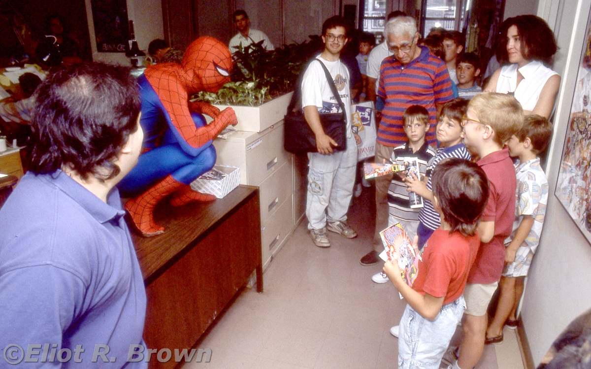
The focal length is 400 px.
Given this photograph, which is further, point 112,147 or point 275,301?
point 275,301

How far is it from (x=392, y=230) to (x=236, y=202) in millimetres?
945

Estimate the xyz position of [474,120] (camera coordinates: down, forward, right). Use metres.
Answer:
(-0.26, 1.61, 0.72)

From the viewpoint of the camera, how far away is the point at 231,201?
7.25 feet

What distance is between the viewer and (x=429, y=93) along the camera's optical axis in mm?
2543

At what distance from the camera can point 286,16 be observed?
271 inches

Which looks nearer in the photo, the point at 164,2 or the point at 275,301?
the point at 275,301

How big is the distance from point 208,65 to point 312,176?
144 centimetres

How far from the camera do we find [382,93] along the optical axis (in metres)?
2.86

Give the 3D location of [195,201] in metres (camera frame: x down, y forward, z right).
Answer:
(0.09, 2.16, -0.54)

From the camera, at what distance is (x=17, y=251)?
0.78 metres

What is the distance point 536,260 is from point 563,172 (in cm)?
54

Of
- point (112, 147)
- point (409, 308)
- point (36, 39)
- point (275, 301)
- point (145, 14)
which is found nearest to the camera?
point (112, 147)

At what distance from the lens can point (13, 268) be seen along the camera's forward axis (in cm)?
76

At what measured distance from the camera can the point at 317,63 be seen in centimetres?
278

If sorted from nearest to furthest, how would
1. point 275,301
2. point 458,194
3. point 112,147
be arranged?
1. point 112,147
2. point 458,194
3. point 275,301

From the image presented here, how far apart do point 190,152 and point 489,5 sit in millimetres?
5694

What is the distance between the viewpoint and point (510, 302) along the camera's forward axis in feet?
6.82

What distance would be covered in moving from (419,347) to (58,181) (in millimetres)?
1344

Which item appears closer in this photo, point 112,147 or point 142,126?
point 112,147

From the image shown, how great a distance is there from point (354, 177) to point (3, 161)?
2.40 meters

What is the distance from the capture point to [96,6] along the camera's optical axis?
568cm

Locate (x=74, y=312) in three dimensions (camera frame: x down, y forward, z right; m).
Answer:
(0.27, 0.85, -0.47)
